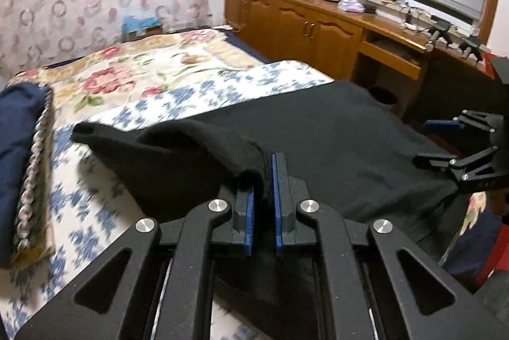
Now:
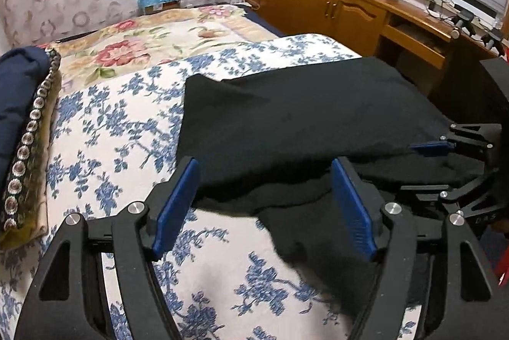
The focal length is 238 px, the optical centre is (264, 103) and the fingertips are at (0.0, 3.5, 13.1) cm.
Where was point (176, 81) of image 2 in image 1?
[161, 114]
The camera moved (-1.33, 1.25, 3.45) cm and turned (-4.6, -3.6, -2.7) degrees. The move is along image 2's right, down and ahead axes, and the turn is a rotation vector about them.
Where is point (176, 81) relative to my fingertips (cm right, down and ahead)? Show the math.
Match in image 1: (161, 114)
Lens distortion: small
With the camera's turn undone = (161, 114) rotated by (4.6, 3.6, 2.7) degrees = (178, 90)
Parallax in y = 90 - 81 = 9 px, too small to triangulate
Depth ≈ 31.4 cm
Right of the camera ≈ -12.3 cm
Down from the camera ≈ -2.9 cm
From the fingertips = (right, down, depth) - fingertips = (-12.3, -2.9, 31.4) - (0.0, 3.5, 13.1) = (-12.3, -6.4, 18.3) cm
Would the fingertips close on that exact spot? no
